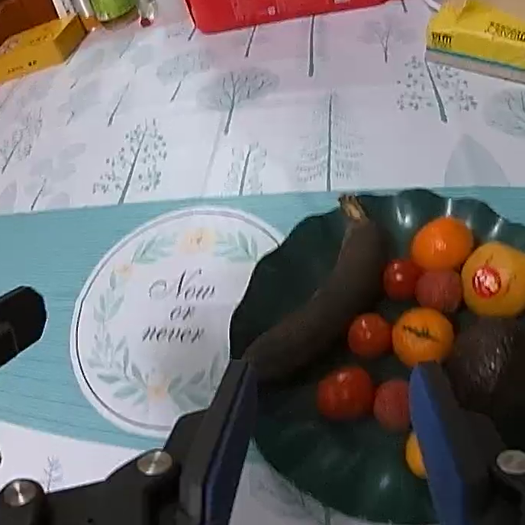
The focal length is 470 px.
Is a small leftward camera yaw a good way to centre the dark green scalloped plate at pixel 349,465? no
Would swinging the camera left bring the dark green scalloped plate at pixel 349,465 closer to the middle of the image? no
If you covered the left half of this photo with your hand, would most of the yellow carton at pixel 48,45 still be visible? no
